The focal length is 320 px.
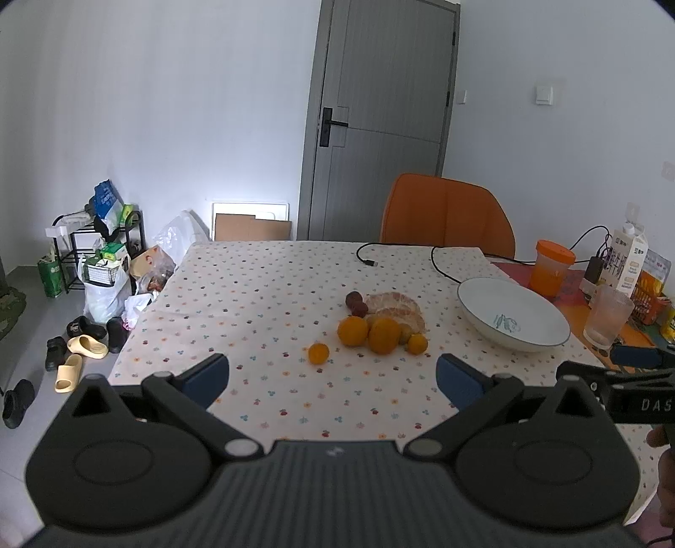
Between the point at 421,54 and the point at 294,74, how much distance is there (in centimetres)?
79.0

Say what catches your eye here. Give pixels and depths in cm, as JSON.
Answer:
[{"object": "empty white bowl", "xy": [512, 313], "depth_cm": 48.5}]

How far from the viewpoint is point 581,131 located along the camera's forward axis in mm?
793

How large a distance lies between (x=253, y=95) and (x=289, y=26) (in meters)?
0.485

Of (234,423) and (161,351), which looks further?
(161,351)

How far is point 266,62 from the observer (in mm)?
1428

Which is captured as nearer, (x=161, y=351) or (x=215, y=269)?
(x=161, y=351)

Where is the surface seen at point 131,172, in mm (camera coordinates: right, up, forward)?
(-1239, 667, 1543)

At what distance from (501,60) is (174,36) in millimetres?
1816

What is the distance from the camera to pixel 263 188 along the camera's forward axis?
176.3 centimetres

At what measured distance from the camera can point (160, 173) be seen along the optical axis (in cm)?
159.1

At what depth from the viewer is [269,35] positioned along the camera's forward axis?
4.430 ft

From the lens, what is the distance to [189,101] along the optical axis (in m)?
1.445

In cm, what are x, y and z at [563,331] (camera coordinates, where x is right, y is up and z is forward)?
(36.2, -8.0, 39.4)

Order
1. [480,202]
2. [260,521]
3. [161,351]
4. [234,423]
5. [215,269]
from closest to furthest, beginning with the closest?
[260,521], [234,423], [161,351], [215,269], [480,202]

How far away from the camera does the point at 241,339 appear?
1.212ft

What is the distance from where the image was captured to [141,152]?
4.946 feet

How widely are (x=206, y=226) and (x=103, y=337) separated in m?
0.897
